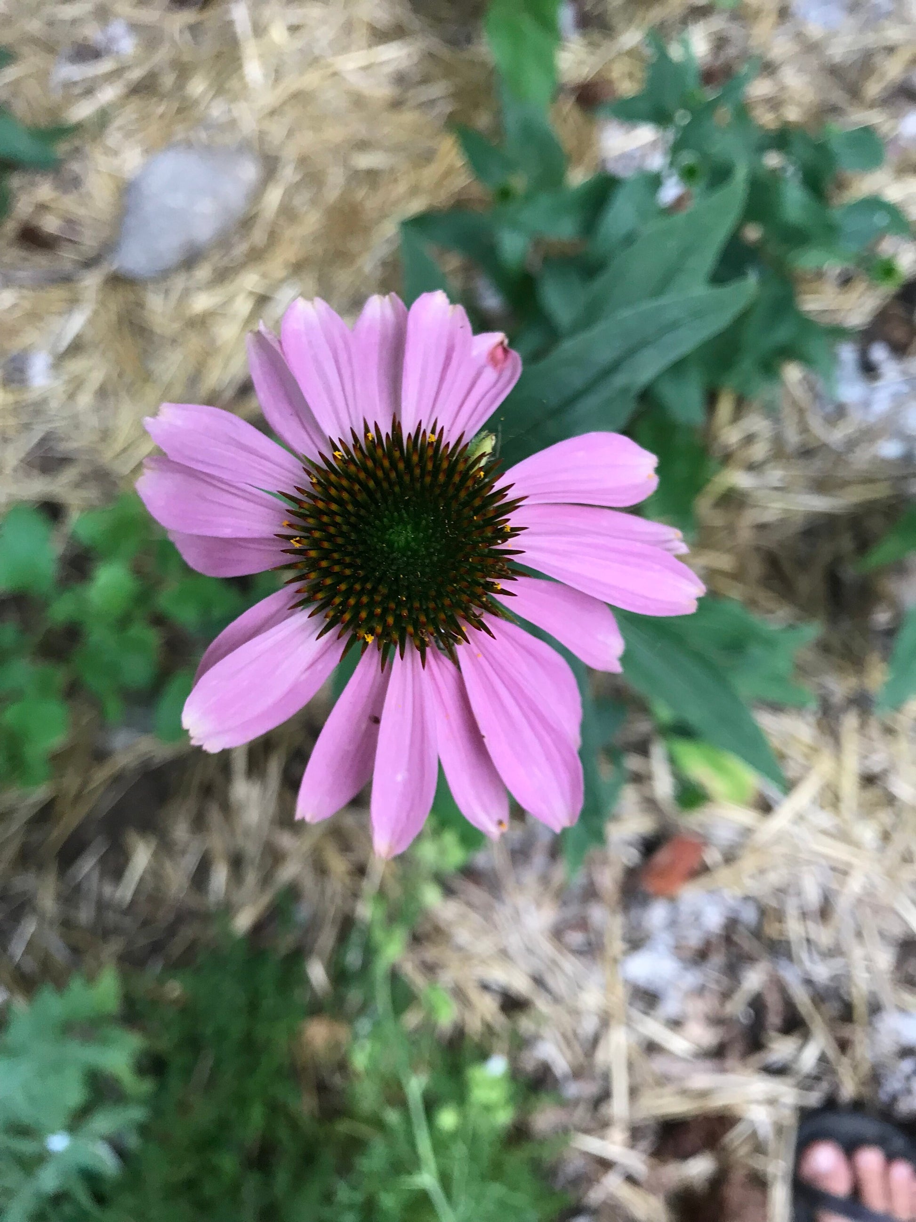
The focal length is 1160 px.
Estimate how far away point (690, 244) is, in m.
0.204
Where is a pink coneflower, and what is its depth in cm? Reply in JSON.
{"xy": [411, 567], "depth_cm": 18.6}
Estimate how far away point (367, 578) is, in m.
0.188
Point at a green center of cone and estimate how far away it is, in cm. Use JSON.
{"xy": [399, 539], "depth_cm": 18.6}
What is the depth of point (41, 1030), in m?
0.250
